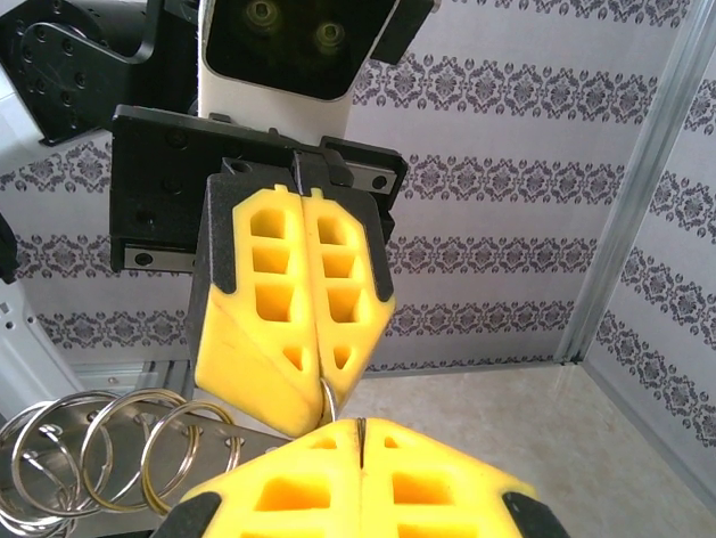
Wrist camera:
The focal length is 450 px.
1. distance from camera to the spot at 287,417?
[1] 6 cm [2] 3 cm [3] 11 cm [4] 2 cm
[3]
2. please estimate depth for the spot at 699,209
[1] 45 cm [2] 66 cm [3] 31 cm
[2]
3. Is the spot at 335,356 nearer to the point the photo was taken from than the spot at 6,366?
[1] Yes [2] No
[1]
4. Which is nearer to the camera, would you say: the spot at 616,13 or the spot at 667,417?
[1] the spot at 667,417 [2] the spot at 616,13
[2]
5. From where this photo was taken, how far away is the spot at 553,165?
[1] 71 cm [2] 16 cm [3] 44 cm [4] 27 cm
[1]
